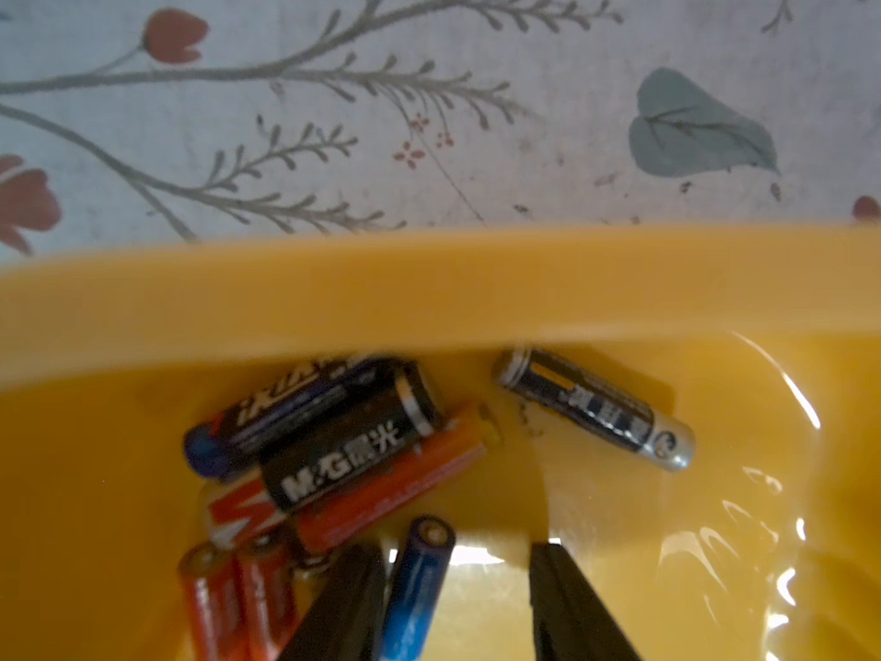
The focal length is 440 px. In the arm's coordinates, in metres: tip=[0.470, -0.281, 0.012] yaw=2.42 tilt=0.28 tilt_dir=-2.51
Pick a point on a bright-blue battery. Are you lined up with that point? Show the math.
Bright-blue battery: at (414, 617)
Where the gripper would land: (470, 567)
Gap right in the image ~ -0.012 m
Gap up in the image ~ -0.004 m
Image right, in the arm's axes = (cos(yaw), sin(yaw)) = (cos(2.42), sin(2.42)) = (-0.751, 0.661)
Image up, in the arm's axes = (-sin(yaw), cos(yaw)) = (-0.661, -0.751)
Move = gap right * image right + gap up * image up = -0.012 * (-0.751, 0.661) + (-0.004) * (-0.661, -0.751) = (0.012, -0.005) m
Target = tip + move = (0.470, -0.281) + (0.012, -0.005) = (0.482, -0.286) m
Length of the move = sqrt(0.012**2 + (-0.005)**2) = 0.013 m
Lined up (within 0.02 m)? 0.013 < 0.02, so yes
